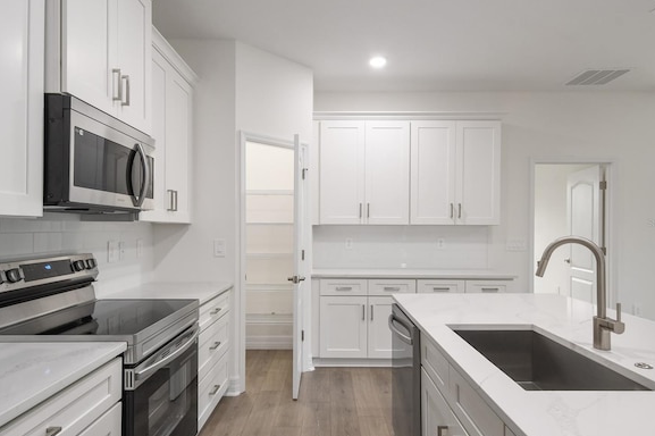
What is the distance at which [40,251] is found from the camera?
172 cm

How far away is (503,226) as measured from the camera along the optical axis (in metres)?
4.10

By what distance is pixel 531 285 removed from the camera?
403 cm

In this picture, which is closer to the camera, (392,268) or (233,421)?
(233,421)

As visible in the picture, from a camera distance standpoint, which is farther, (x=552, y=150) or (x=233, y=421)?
(x=552, y=150)

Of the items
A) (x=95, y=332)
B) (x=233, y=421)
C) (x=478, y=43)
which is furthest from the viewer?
(x=478, y=43)

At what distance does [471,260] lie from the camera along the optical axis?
408cm

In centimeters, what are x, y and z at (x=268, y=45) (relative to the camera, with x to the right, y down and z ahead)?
(-50, -144, 311)

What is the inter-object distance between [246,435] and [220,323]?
2.42 feet

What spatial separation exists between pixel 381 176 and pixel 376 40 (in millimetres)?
1304

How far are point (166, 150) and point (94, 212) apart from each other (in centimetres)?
82

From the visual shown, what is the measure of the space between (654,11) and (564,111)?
161 centimetres

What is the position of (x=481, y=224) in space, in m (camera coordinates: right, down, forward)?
(1.58, 0.07, 3.80)

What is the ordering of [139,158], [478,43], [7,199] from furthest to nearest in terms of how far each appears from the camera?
[478,43] → [139,158] → [7,199]

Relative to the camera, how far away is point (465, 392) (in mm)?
1075

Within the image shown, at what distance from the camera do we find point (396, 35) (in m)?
2.93

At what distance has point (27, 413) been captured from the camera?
0.89 m

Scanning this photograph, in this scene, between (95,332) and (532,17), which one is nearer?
(95,332)

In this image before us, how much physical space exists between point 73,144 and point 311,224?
8.20ft

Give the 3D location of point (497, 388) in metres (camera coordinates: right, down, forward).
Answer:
(0.42, 0.42, 0.90)

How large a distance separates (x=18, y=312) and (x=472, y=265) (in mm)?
3862

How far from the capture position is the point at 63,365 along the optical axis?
1087 mm

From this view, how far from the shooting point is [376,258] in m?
4.09
